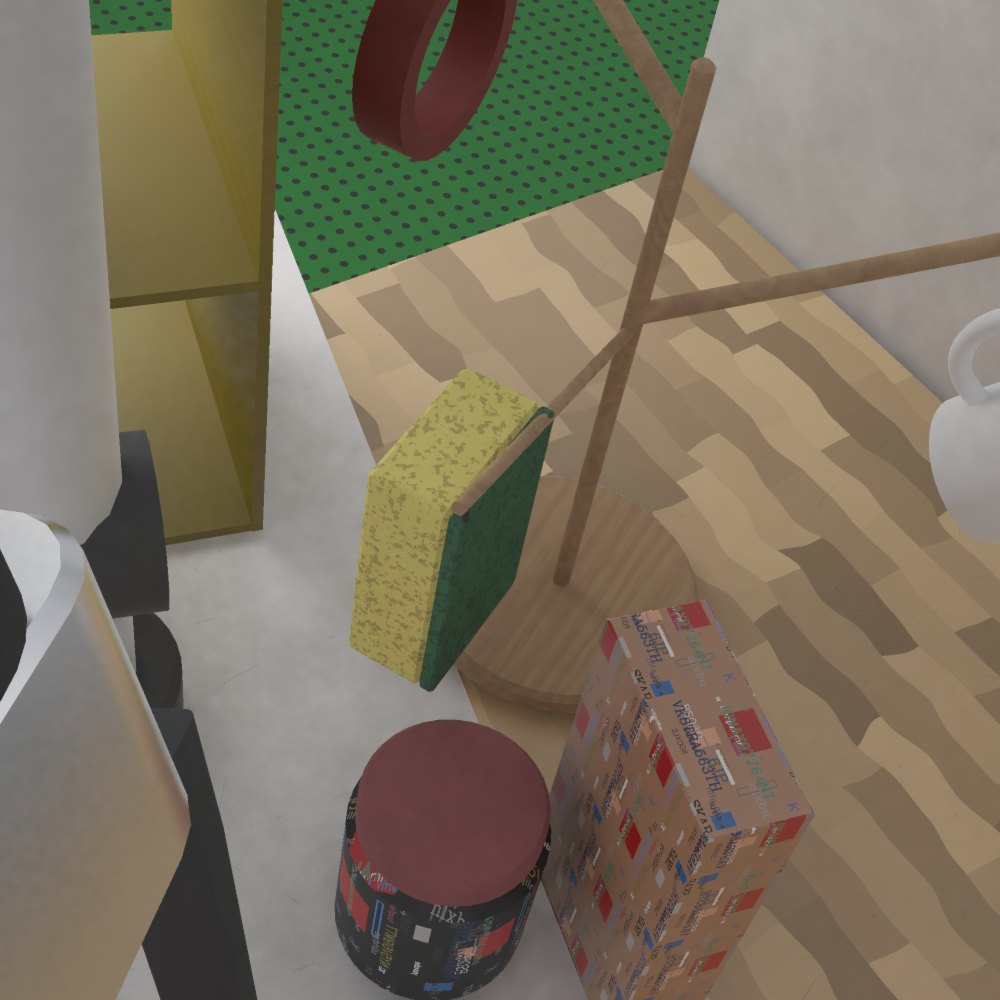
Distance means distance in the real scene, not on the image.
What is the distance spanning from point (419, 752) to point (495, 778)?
1.21 inches

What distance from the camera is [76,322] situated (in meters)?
0.491

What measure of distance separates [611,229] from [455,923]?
1.703 feet

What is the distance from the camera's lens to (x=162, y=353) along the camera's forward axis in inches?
33.01

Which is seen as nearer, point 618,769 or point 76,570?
point 76,570

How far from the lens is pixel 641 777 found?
546mm

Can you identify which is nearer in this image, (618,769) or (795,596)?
(618,769)

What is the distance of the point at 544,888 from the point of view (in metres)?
0.674

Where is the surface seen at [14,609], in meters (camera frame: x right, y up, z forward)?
(-0.066, -0.015, 0.213)

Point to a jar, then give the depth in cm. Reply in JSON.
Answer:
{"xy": [441, 859], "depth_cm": 56.7}

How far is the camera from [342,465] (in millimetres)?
813

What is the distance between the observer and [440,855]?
0.568 m

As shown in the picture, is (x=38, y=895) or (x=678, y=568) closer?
(x=38, y=895)

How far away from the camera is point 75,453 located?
0.532m

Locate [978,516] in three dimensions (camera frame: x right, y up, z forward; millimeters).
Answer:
(210, -7, 682)

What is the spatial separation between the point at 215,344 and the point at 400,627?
0.260 metres

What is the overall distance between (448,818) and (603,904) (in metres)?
0.076

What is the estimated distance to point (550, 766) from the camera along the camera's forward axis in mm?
714
